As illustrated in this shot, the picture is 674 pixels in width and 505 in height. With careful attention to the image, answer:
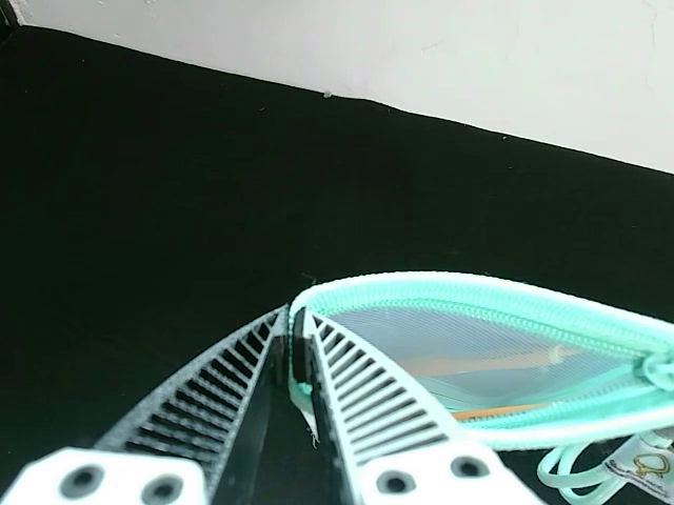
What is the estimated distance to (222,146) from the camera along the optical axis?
0.517 m

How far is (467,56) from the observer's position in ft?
1.669

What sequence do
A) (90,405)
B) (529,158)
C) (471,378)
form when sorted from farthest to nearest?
(529,158) > (90,405) > (471,378)

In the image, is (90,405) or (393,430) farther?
(90,405)

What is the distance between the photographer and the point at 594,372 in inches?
6.32

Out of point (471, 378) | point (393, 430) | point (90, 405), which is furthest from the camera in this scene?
point (90, 405)

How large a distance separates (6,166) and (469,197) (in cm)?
48.1

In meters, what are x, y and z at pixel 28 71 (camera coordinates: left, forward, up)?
(0.361, 0.557, 0.216)

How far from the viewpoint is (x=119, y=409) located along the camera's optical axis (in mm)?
386

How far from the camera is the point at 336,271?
0.451 metres

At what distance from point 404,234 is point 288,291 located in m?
0.130

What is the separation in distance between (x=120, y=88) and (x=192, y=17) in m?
0.117

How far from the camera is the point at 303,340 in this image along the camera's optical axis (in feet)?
0.417

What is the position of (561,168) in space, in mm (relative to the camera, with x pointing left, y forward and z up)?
(-248, 527, 95)

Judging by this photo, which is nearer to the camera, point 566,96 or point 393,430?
point 393,430

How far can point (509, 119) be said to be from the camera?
53.7cm

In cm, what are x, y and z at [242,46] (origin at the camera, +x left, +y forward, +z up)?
(11.0, 55.6, 24.3)

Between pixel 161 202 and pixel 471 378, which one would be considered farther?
pixel 161 202

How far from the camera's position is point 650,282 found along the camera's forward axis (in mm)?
461

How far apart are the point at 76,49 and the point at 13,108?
105 mm

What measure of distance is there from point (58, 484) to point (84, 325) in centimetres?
38.9

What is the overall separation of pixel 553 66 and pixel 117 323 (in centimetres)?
49.4

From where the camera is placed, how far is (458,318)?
16.4 centimetres
